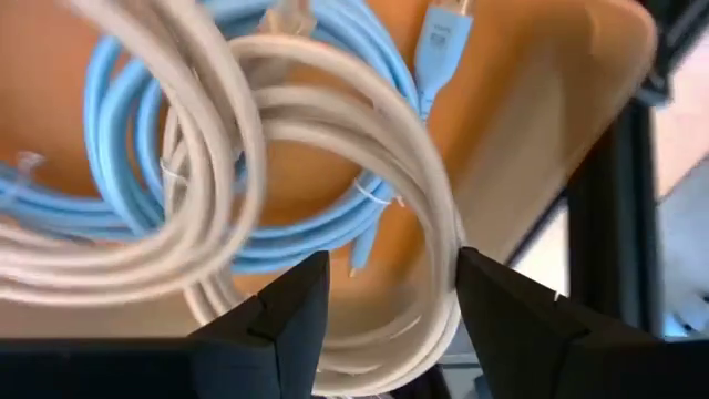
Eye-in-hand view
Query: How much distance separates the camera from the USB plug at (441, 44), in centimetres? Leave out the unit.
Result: 14.2
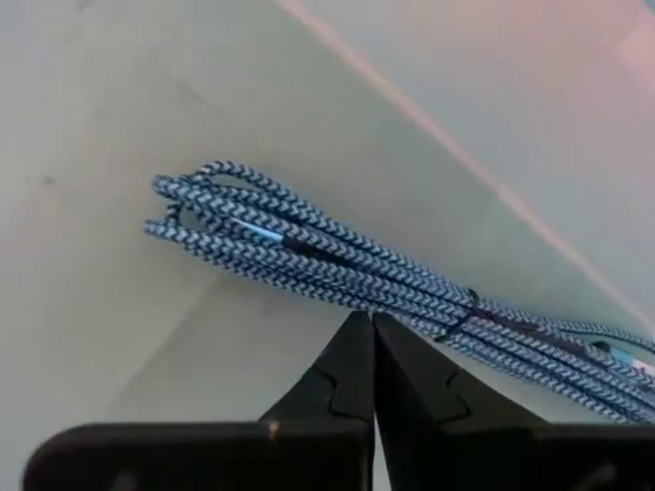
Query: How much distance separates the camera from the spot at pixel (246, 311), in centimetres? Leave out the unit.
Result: 11.8
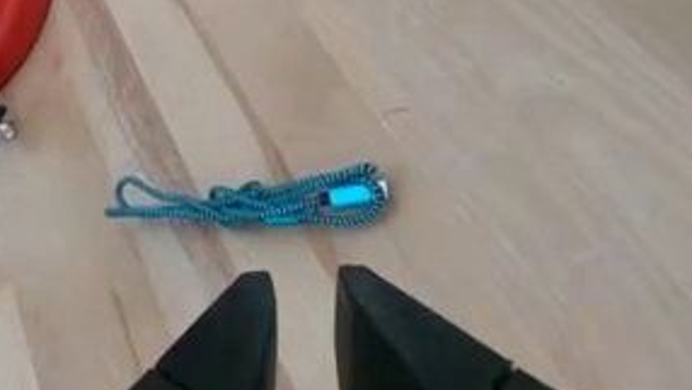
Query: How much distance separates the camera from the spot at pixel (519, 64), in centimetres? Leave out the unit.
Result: 32.6
